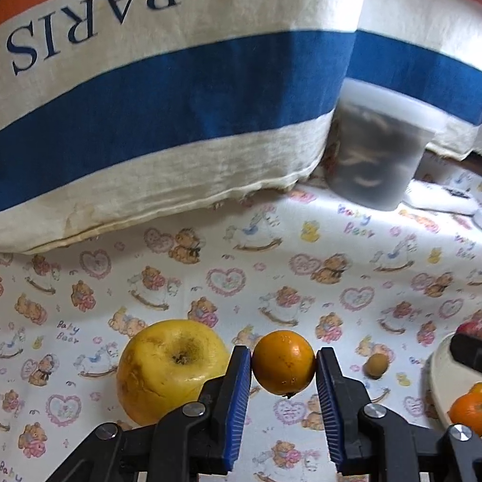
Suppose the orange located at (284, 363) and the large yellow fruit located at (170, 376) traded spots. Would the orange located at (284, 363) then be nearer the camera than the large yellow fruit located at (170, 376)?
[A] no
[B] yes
A
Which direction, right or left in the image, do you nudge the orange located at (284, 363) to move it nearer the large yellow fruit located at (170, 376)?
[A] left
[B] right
A
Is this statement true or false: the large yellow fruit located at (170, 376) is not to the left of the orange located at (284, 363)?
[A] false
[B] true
A
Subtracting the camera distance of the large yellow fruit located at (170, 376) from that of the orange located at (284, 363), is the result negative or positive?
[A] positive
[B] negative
B
